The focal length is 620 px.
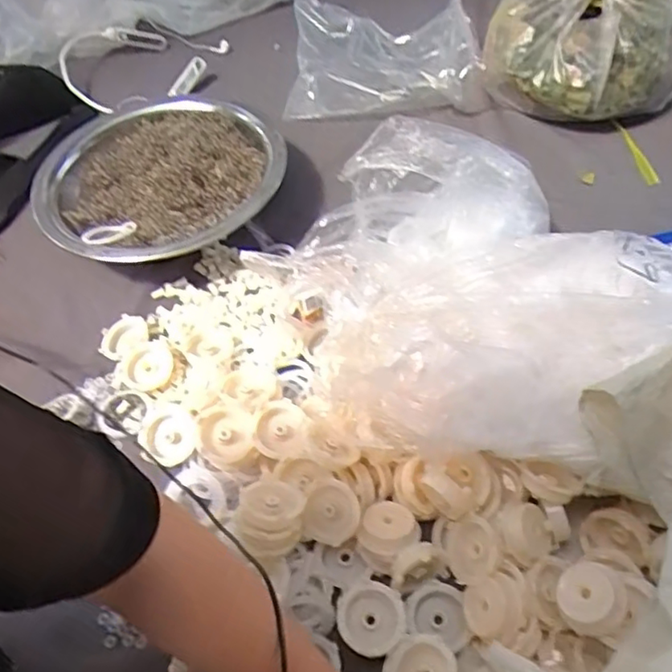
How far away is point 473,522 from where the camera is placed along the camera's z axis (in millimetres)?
532

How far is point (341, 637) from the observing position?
19.87 inches

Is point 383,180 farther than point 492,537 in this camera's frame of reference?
Yes

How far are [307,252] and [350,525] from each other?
0.27m

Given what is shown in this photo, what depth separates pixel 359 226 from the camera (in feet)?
2.30

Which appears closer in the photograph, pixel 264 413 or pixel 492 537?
pixel 492 537

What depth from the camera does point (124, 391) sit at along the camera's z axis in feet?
2.17

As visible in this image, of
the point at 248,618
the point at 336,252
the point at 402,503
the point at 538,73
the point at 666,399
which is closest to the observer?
the point at 248,618

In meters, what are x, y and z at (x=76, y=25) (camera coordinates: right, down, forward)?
(-0.421, -0.505, 1.015)

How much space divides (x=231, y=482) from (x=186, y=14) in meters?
0.93

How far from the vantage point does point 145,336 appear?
2.249 ft

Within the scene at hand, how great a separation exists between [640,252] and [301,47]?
679 millimetres

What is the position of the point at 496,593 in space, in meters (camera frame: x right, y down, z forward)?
(0.128, 0.206, 0.500)

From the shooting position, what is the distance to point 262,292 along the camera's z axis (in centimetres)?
74.2

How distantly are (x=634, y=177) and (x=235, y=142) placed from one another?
1.916 ft

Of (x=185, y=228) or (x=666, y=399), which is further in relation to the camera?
(x=185, y=228)

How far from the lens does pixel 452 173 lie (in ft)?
2.25

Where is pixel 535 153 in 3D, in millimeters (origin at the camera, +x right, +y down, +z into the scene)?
(282, -258, 880)

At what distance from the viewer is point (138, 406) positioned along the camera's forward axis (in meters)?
0.65

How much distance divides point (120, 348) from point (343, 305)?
0.835ft

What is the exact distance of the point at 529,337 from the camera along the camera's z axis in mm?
555

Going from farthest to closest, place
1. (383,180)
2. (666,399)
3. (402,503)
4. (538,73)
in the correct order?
(538,73), (383,180), (402,503), (666,399)

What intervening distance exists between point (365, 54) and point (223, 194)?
40.1 centimetres
